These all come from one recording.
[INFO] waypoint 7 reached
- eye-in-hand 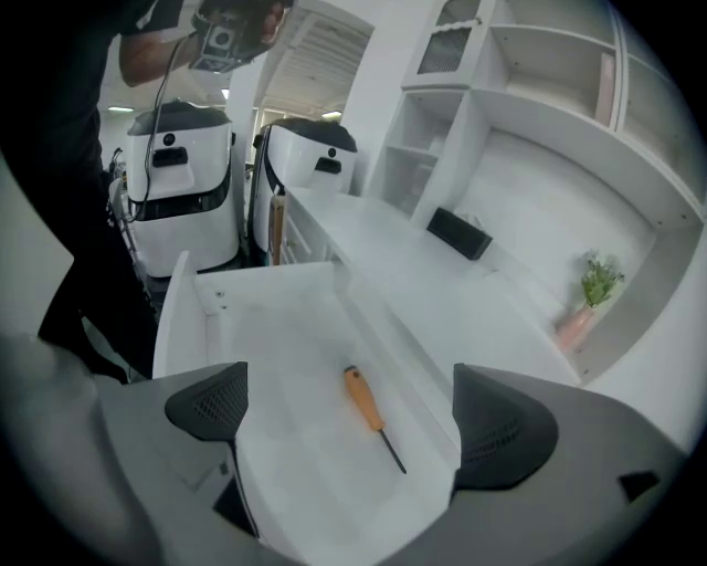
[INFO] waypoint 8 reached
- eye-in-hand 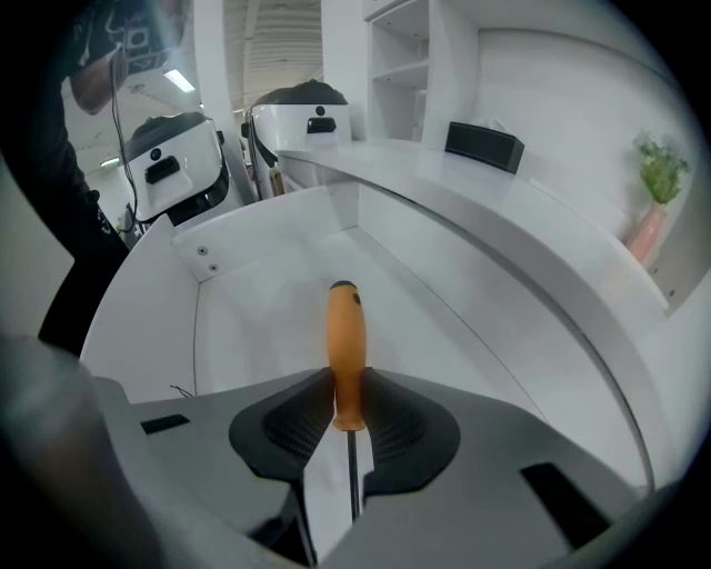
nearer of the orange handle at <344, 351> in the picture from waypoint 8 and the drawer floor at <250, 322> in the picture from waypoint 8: The orange handle.
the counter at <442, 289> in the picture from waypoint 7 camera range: 282 mm.
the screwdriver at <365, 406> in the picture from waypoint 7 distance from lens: 204 mm.
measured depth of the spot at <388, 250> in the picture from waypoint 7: 335 mm.
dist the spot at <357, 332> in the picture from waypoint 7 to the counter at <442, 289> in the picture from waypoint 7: 178 mm.
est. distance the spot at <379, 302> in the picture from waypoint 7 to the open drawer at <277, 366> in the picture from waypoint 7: 177 mm.
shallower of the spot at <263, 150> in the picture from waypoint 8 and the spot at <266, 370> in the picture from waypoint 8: The spot at <266, 370> in the picture from waypoint 8.
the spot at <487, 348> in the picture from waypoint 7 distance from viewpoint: 196 mm.
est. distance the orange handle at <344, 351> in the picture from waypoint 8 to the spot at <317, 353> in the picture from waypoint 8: 61 mm.
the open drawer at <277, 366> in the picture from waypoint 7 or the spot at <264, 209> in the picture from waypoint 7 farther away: The spot at <264, 209> in the picture from waypoint 7.
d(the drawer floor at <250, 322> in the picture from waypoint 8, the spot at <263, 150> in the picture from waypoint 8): 1000 mm.
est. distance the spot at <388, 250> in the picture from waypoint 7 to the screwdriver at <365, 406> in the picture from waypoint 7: 279 mm.
